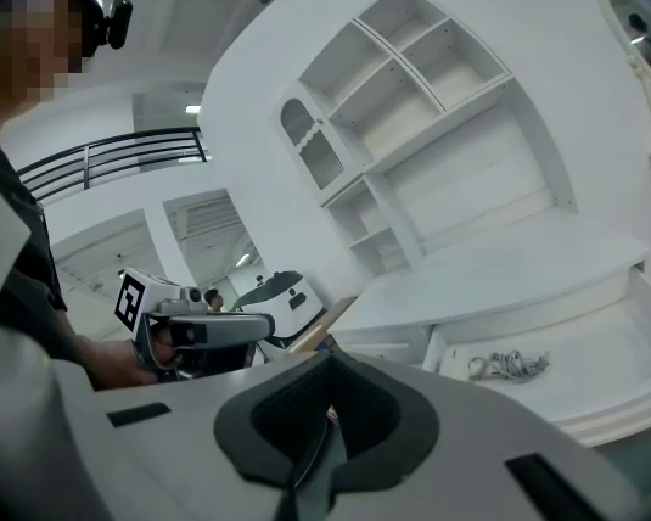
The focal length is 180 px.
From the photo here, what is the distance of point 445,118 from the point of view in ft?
1.58

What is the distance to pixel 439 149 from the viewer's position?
2.237ft

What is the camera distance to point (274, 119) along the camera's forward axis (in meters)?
0.89

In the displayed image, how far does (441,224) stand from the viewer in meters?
0.82

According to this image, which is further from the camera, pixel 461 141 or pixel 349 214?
pixel 349 214

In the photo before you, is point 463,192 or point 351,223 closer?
point 463,192

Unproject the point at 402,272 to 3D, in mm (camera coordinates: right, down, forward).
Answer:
(388, 60, 887)

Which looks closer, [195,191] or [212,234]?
[195,191]

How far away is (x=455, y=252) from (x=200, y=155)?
303.0 centimetres

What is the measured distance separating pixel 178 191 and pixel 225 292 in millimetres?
4383

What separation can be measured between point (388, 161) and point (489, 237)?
0.56 m

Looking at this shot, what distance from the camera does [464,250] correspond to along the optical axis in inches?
27.43

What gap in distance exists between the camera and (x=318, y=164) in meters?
0.85

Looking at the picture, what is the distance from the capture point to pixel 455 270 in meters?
0.58

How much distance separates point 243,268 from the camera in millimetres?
5595

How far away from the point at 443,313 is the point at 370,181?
1.945 feet

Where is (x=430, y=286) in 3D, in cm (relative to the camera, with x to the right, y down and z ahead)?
(36.9, 9.4, 59.1)
